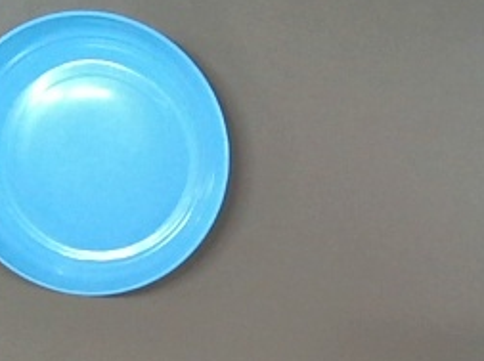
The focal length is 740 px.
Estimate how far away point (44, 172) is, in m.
0.542
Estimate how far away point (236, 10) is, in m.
0.526
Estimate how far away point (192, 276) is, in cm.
56.1
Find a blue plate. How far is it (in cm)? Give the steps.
Position in the image: (87, 128)
Endpoints: (88, 12), (88, 295)
Apparent size = 295 - 12 = 283 px
Physical size ~ 20.0 cm
Depth = focal length * physical size / apparent size = 740 * 20.0 / 283 = 52.3 cm
